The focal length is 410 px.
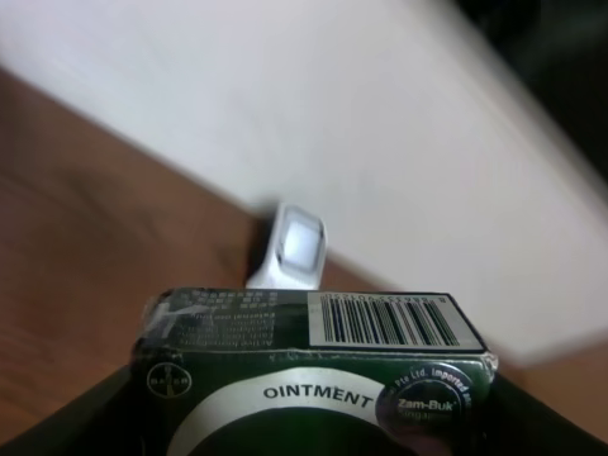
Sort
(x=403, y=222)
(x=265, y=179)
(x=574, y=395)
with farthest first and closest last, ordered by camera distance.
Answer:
(x=574, y=395), (x=403, y=222), (x=265, y=179)

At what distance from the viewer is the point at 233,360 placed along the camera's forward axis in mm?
67

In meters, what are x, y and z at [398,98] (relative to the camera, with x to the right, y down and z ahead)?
(0.113, -0.157, 0.496)

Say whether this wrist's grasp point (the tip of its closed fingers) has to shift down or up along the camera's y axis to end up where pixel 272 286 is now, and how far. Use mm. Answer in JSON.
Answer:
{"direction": "down", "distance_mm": 43}

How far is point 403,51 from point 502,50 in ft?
0.37

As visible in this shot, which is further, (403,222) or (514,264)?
(514,264)

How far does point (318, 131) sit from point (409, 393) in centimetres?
49.2

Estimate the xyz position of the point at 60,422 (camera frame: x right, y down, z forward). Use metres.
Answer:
(-0.039, 0.031, 0.065)

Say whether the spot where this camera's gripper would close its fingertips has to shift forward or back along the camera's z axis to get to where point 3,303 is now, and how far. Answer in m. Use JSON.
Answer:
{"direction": "forward", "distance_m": 0.274}

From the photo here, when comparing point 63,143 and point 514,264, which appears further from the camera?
point 514,264

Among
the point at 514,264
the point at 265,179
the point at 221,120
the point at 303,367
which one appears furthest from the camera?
the point at 514,264

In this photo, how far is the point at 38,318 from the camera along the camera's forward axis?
38.3 centimetres

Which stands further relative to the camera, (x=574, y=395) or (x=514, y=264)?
(x=574, y=395)

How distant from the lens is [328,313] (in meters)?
0.08

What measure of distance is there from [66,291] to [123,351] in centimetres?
8.3

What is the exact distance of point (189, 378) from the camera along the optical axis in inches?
2.69

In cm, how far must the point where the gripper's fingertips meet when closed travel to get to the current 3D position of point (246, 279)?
48.7

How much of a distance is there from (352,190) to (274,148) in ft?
0.44

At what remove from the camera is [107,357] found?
1.336 ft

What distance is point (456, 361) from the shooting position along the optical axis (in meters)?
0.07

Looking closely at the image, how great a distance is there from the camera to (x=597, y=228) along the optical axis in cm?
66.4

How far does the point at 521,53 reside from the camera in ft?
1.52

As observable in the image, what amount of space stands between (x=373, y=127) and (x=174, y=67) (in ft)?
0.83

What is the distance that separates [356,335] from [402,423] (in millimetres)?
17

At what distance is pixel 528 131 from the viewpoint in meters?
0.53

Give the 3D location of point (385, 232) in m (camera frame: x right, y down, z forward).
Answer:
(0.135, 0.007, 0.683)

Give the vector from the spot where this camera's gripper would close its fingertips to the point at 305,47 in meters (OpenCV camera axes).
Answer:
(0.004, -0.233, 0.357)
